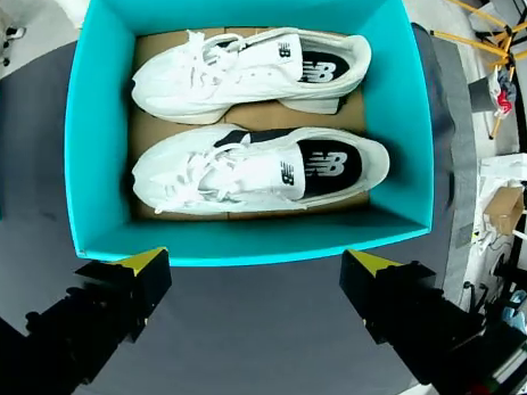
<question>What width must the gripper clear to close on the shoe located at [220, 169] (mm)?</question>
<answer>83mm</answer>
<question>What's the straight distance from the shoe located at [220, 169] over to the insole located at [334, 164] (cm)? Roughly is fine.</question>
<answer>14cm</answer>
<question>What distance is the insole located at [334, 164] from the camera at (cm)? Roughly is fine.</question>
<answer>28cm</answer>
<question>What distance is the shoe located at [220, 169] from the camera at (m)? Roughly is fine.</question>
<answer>0.23m</answer>
